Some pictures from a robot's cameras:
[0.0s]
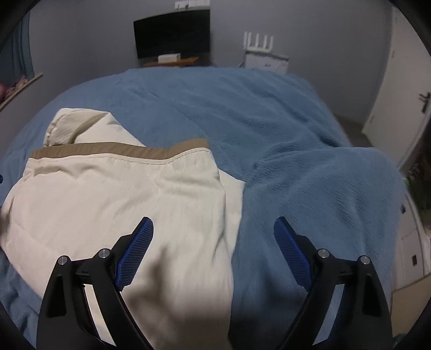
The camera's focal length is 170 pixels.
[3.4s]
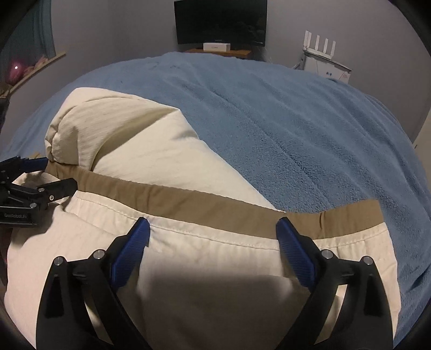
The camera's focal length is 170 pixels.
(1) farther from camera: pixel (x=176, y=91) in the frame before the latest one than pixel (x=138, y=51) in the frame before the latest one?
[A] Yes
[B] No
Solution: [B]
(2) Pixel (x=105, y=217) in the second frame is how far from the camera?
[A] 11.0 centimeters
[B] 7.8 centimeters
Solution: [A]
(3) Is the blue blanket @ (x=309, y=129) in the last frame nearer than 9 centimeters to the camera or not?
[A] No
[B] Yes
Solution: [A]
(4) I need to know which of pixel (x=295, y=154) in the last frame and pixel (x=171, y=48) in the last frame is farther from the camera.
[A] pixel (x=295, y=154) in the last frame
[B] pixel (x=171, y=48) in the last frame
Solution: [B]
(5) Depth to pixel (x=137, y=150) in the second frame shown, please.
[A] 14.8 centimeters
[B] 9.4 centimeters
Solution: [A]
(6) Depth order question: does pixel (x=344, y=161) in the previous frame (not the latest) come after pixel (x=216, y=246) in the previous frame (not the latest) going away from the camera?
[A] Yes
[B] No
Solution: [A]
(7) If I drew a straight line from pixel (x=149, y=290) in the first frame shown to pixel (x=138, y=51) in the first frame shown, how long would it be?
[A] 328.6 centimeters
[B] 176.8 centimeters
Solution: [B]
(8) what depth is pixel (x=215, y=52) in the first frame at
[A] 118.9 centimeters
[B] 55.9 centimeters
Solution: [A]
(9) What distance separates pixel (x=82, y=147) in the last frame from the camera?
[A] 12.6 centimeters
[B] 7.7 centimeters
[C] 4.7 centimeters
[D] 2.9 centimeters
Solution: [A]
